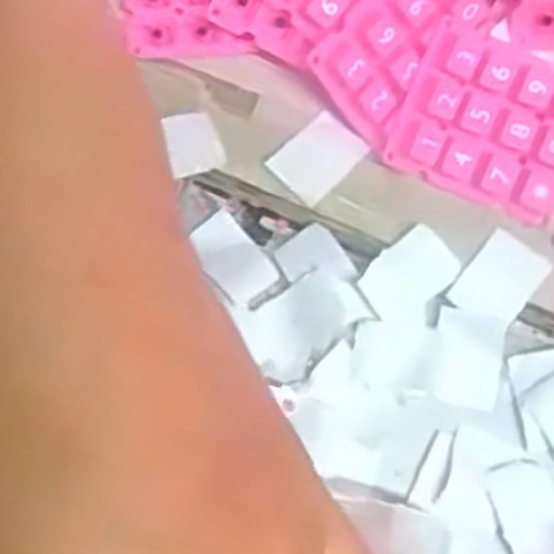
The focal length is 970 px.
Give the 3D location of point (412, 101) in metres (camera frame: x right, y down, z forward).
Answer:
(0.043, -0.056, 0.311)

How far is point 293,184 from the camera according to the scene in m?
0.313

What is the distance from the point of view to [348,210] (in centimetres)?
31.4

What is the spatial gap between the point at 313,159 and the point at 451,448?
0.098 metres

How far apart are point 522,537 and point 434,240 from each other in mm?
91

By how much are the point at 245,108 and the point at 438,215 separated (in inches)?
2.78

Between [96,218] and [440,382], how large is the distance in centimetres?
16.9

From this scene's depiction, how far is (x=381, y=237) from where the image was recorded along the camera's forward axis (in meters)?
0.315

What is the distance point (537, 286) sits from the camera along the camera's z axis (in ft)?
1.043

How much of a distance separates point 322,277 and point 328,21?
3.19 inches

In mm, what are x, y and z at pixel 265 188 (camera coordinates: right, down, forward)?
(-4, -29, 314)

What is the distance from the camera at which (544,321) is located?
0.321m

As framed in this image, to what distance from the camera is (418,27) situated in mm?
303

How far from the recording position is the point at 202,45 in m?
0.316

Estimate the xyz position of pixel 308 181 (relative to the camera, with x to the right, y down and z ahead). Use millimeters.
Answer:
(10, -31, 313)

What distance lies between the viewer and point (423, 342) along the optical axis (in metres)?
0.318

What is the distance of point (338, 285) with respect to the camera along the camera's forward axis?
0.316 meters

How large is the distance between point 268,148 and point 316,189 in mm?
20
